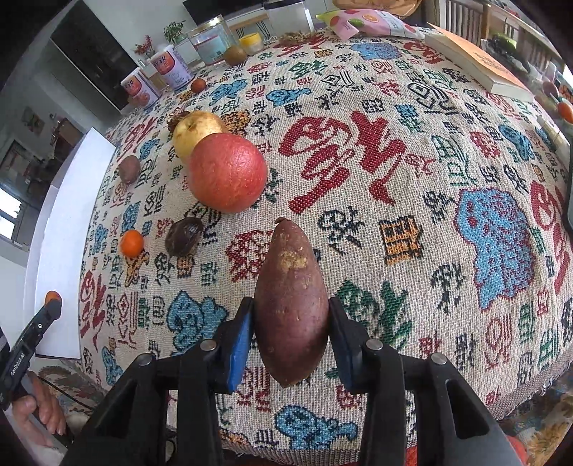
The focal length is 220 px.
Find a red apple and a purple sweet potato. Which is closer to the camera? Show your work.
Red apple: at (227, 167), depth ≈ 14.1 cm
Purple sweet potato: at (291, 298), depth ≈ 9.6 cm
Depths: 9.6 < 14.1
Closer: purple sweet potato
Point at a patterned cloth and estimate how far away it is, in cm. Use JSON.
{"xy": [422, 185], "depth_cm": 15.1}
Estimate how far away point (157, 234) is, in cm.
21.8
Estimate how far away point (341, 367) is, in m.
0.08
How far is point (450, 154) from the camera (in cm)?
15.2
